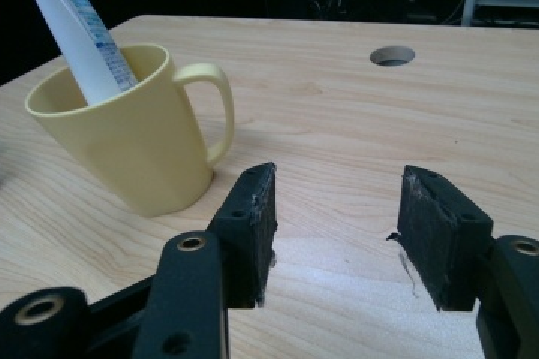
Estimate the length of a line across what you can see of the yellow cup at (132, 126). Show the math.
Physical span ≈ 9.3 cm
Endpoints: (89, 169), (194, 65)
Span in pixels = √((194 - 89)² + (169 - 65)²) = 148 px
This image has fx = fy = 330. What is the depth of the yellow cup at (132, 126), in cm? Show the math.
Depth = focal length · physical span / span in pixels = 330 · 9.3 / 148 = 20.7 cm
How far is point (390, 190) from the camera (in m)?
0.230
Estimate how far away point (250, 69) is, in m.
0.397
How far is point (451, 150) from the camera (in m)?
0.248
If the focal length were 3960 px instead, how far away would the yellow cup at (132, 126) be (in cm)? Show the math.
Depth = focal length · physical span / span in pixels = 3960 · 9.3 / 148 = 248.8 cm
